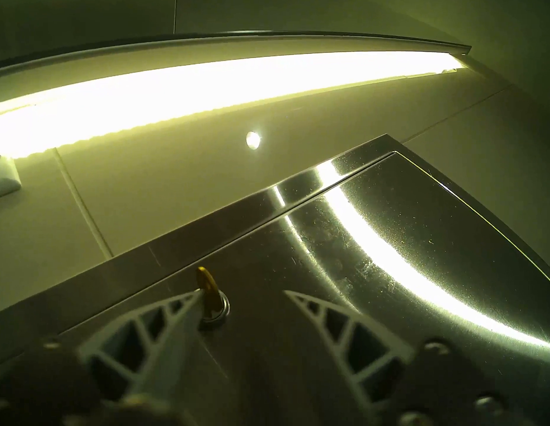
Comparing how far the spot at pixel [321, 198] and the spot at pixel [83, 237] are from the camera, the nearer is the spot at pixel [83, 237].
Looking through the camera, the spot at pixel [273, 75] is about 14.0 inches away.
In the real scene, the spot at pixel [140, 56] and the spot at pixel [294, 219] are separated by 7.6 inches, point to point.
